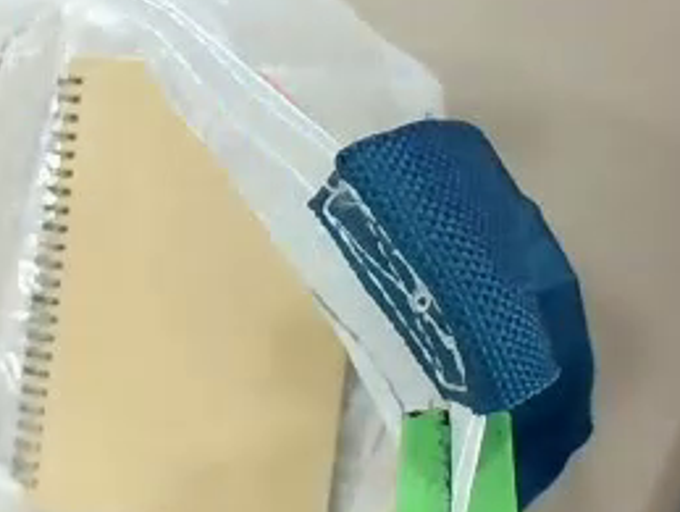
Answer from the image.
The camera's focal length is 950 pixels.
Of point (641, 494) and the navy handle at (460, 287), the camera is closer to the navy handle at (460, 287).
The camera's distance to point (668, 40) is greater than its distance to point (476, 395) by 23.1cm.
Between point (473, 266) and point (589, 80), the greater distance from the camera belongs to point (589, 80).
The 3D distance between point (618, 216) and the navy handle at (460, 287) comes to 24.8cm.
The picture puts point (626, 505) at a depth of 35.5cm.
